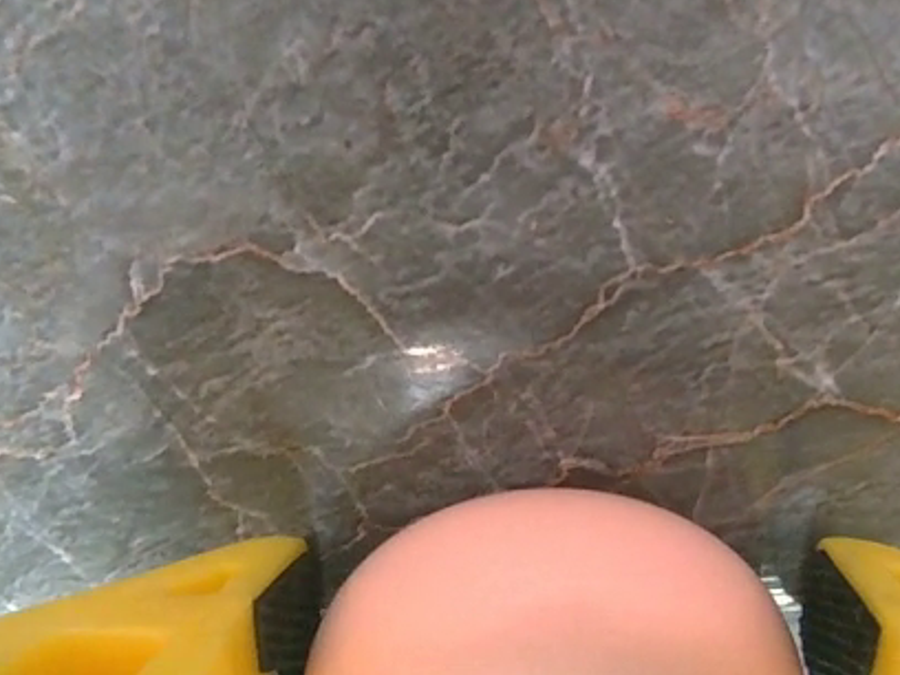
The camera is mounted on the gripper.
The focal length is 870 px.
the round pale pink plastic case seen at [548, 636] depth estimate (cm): 7.2
